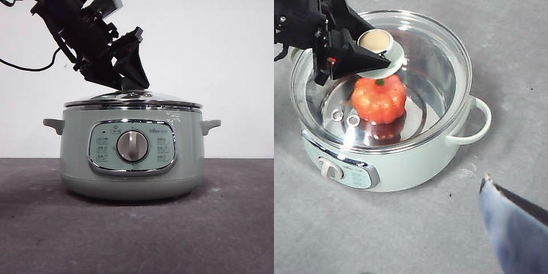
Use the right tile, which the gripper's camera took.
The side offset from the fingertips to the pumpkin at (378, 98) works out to 2.5 cm to the right.
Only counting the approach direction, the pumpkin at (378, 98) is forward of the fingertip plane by 34.7 cm.
